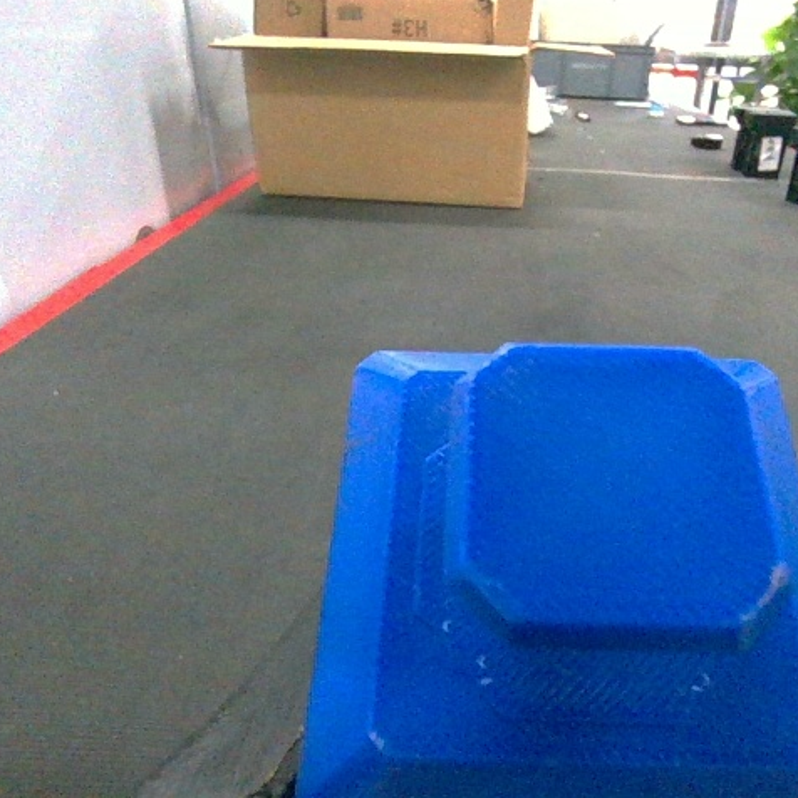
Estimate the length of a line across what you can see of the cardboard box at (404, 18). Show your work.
Actual size ≈ 25.9 cm
Opposite edges: (327, 18), (492, 18)
Apparent size = 492 - 327 = 165 px
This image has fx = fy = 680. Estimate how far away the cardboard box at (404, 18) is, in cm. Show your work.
Distance = focal length × actual size / apparent size = 680 × 25.9 / 165 = 106.7 cm
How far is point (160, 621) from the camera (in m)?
0.370
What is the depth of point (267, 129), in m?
1.121
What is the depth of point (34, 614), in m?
0.371
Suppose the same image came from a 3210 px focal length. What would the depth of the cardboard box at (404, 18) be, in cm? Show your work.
Distance = focal length × actual size / apparent size = 3210 × 25.9 / 165 = 503.9 cm
